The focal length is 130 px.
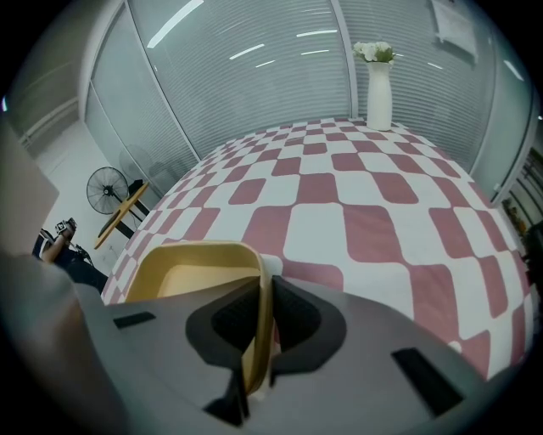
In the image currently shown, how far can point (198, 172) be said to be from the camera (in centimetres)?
46.8

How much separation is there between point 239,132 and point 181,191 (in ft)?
1.748

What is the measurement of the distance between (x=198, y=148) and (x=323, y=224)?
1.050 metres

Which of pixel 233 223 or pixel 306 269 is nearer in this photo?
pixel 306 269

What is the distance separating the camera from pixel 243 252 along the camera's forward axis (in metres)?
0.127

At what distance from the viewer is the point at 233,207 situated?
0.235 meters

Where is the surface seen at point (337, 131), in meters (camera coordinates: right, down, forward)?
(0.231, -0.293, 0.377)

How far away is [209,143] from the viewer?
30.84 inches

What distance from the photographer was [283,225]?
0.175 meters

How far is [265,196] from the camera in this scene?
0.230 m

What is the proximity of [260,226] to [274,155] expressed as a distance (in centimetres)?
24.9

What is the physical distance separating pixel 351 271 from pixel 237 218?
17.8 cm

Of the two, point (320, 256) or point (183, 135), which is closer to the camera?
point (320, 256)

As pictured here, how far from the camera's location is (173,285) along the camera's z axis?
0.439ft

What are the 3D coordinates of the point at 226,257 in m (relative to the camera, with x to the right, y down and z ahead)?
(-0.050, 0.048, 0.133)

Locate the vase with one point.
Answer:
[378, 87]

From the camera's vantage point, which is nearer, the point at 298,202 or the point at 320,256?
the point at 320,256

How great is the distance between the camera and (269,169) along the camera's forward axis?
0.298m
